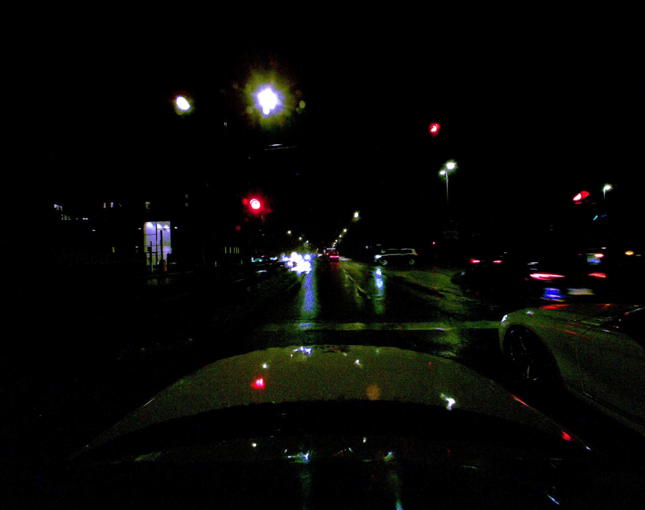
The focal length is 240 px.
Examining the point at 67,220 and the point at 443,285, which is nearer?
the point at 67,220

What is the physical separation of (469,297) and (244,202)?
8.43m

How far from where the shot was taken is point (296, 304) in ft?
25.2

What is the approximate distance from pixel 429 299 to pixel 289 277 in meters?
7.96

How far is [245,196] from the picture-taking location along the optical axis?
8.84 metres

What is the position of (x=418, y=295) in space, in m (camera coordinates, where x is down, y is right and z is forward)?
(1.49, 3.27, 8.63)

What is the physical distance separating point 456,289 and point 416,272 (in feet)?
25.8

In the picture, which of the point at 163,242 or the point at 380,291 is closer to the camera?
the point at 380,291

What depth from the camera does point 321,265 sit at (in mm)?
42454

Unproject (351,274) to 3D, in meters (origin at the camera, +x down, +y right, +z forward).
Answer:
(1.47, 1.74, 17.12)

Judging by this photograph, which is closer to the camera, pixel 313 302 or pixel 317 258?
pixel 313 302

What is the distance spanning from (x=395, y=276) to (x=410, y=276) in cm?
94

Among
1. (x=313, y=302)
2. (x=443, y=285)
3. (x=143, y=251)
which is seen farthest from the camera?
(x=143, y=251)

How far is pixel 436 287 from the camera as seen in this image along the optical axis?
10.2 metres

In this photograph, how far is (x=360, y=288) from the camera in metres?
10.8

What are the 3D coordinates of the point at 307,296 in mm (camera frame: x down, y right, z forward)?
(1581, -741, 9006)

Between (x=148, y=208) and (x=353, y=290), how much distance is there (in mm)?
47000

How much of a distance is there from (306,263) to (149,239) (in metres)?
22.4

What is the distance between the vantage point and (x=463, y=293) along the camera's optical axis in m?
8.81

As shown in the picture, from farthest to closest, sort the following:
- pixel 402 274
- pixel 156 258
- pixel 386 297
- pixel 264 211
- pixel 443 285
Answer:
pixel 156 258 → pixel 402 274 → pixel 443 285 → pixel 264 211 → pixel 386 297

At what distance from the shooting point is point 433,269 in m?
19.4

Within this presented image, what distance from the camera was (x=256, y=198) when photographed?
8.87 metres

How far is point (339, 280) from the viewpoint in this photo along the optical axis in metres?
13.7
